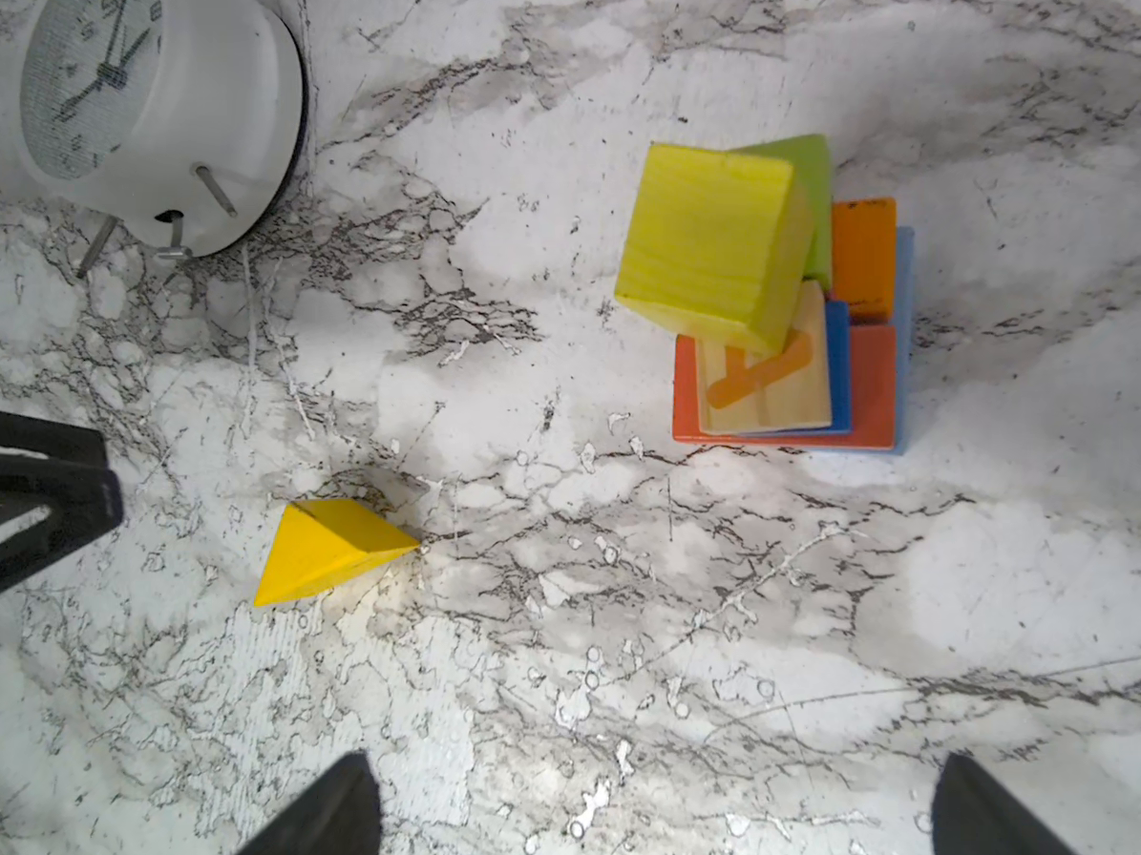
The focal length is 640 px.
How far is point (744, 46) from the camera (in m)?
0.214
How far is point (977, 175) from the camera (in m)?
0.186
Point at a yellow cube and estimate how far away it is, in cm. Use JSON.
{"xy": [710, 245], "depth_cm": 11.9}
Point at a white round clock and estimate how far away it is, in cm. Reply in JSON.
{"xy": [156, 97], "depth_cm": 23.9}
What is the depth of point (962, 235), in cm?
18.7
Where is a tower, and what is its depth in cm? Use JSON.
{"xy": [772, 315], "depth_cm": 12.4}
